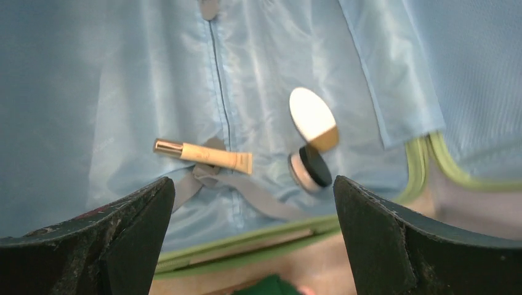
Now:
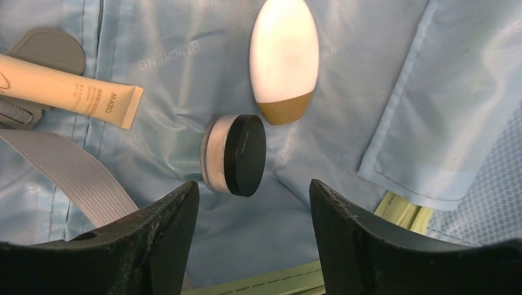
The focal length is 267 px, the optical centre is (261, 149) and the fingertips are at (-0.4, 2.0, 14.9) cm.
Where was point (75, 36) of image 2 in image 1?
[221, 139]
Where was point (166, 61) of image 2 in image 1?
[258, 135]
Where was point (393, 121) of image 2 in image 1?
[382, 111]
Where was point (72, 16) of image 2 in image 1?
[219, 131]
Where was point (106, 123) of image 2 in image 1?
[241, 172]
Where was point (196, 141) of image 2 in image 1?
[285, 166]
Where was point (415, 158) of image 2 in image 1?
[402, 116]
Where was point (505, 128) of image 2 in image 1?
[431, 76]
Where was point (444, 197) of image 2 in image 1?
[430, 121]
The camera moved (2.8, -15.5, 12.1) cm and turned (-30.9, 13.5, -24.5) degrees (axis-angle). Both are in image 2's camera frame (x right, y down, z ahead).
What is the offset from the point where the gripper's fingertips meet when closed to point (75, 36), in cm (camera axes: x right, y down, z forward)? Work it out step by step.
Match in image 1: (221, 139)
Lens distortion: small
With the camera's turn undone = (221, 139) rotated by (30.9, -13.5, 24.5) degrees = (184, -66)
Parallax in x = 184 - 75 = 109 px
Pixels from centre = 184 - 261 = -77 px
Depth = (focal length × move right - pixels from centre × move ahead) / parallax = (267 × 2.8 - (-77) × 12.1) / 109 = (747.6 - (-931.7)) / 109 = 1679.3 / 109 = 15.4 cm
Right of the camera ≈ -10.9 cm
Down from the camera ≈ -6.6 cm
From the fingertips = (right, down, depth) - fingertips = (-10.9, -6.6, 15.4) - (-0.4, 2.0, 14.9) = (-10.5, -8.6, 0.5) cm
Is that point where the fingertips would close? no
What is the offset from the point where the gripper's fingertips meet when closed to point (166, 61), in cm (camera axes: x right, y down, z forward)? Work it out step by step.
Match in image 1: (258, 135)
Lens distortion: small
With the camera's turn undone = (258, 135) rotated by (30.9, -13.5, 24.5) degrees = (231, -45)
Parallax in y = -45 - 61 = -106 px
Pixels from centre = -45 - 149 = -194 px
Depth = (focal length × move down - pixels from centre × move ahead) / parallax = (267 × (-15.5) - (-194) × 12.1) / (-106) = (-4138.5 - (-2347.4)) / (-106) = -1791.1 / (-106) = 16.9 cm
Right of the camera = (x - centre x) × depth / focal length = (166 - 261) × 16.9 / 267 = -6.0 cm
Down from the camera = (y - centre y) × depth / focal length = (61 - 149) × 16.9 / 267 = -5.6 cm
From the fingertips = (right, down, depth) - fingertips = (-6.0, -5.6, 16.9) - (-0.4, 2.0, 14.9) = (-5.6, -7.6, 2.0) cm
Is that point where the fingertips would close? no
